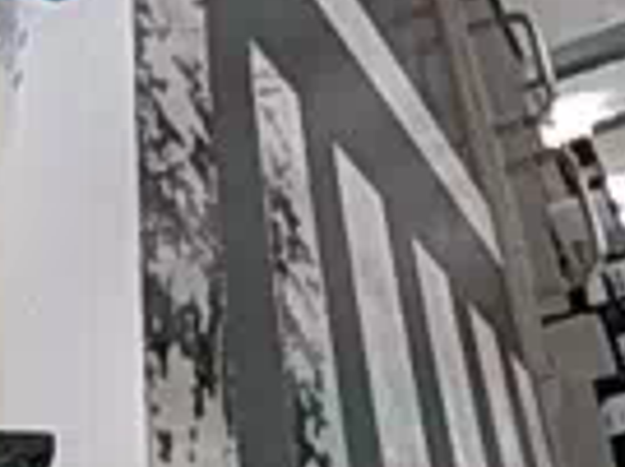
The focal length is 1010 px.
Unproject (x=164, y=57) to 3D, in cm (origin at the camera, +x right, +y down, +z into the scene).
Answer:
(-40.7, -49.4, 282.7)

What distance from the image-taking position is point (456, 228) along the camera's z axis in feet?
19.91

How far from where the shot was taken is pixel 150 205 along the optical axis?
2473mm

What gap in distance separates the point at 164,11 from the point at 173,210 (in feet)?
2.23

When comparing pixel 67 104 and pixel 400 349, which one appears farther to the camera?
pixel 400 349

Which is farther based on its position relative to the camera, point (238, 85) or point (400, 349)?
point (400, 349)

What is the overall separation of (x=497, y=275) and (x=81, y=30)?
624.3 centimetres

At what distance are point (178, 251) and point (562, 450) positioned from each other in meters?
5.09

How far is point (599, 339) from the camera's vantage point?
23.071 ft

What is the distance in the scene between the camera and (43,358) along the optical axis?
23.76 inches

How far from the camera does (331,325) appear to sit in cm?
342.8

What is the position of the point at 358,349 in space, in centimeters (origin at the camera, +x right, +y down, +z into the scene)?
(17.1, 40.4, 358.9)

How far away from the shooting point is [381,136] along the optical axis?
196.74 inches

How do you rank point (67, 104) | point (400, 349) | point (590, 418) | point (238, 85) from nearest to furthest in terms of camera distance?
point (67, 104) → point (238, 85) → point (400, 349) → point (590, 418)

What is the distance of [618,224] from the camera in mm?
9039

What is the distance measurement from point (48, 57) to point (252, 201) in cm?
240.8

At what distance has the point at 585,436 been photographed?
23.714 ft

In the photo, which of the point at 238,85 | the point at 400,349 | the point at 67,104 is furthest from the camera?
the point at 400,349

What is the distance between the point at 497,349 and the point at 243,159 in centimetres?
328.1

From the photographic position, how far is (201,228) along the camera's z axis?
2.70 m

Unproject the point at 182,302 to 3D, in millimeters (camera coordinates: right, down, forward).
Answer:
(-305, 163, 2477)

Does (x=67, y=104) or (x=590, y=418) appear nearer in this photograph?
(x=67, y=104)

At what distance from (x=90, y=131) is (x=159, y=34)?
2.19 meters
